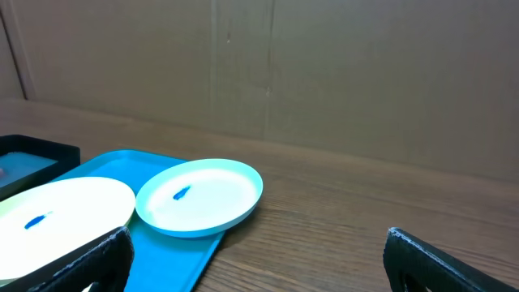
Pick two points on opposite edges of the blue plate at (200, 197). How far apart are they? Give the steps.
True span ~ 18.0 cm
Edges: (136, 198), (259, 198)
Span in the image = 259 - 136 = 123 px
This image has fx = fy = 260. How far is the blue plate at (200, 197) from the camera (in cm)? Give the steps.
Depth = focal length * true span / span in the image = 260 * 18.0 / 123 = 38.0 cm
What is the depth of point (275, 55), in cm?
57.8
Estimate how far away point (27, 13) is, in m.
0.756
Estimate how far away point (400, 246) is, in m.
0.084
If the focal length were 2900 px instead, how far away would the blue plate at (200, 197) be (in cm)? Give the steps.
Depth = focal length * true span / span in the image = 2900 * 18.0 / 123 = 424.4 cm
